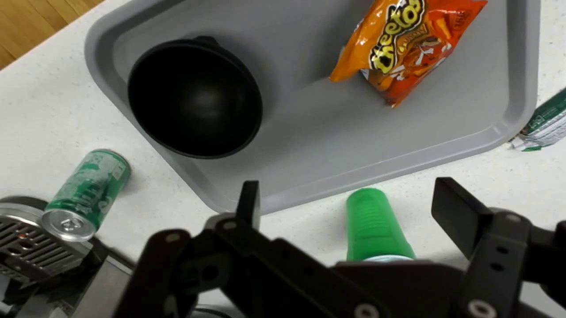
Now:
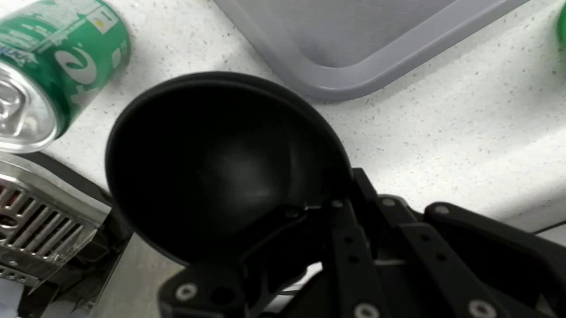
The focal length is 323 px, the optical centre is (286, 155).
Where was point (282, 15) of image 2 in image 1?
[210, 176]
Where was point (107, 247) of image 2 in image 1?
[84, 267]
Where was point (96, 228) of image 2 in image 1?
[82, 257]
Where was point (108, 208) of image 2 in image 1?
[91, 246]
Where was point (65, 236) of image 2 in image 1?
[59, 258]
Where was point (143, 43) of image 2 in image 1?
[136, 173]
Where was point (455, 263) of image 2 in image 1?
on the gripper
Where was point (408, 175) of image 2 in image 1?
hidden
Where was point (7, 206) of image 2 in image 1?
[31, 238]
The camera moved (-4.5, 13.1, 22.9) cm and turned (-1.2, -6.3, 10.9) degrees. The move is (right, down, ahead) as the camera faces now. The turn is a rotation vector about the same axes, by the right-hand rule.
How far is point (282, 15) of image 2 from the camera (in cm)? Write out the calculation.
Match in image 1: (210, 176)
Lens distortion: small
With the camera's turn undone = (210, 176) rotated by (1.2, 6.3, -10.9) degrees = (251, 179)
Shift in y = 179 - 15 = 164 px
Pixels from centre = 179 - 155 = 24 px
Depth = (focal length * move down - pixels from centre * move ahead) / shift = (323 * 13.1 - 24 * 22.9) / 164 = (4231.3 - 549.6) / 164 = 3681.7 / 164 = 22.4 cm
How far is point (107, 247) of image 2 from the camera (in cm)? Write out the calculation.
Match in image 1: (84, 267)
Lens distortion: small
With the camera's turn undone = (84, 267) rotated by (1.2, 6.3, -10.9) degrees = (154, 284)
Shift in x = 154 - 107 = 47 px
Pixels from centre = 154 - 286 = -132 px
Depth = (focal length * move right - pixels from centre * move ahead) / shift = (323 * (-4.5) - (-132) * 22.9) / 47 = (-1453.5 - (-3022.8)) / 47 = 1569.3 / 47 = 33.4 cm
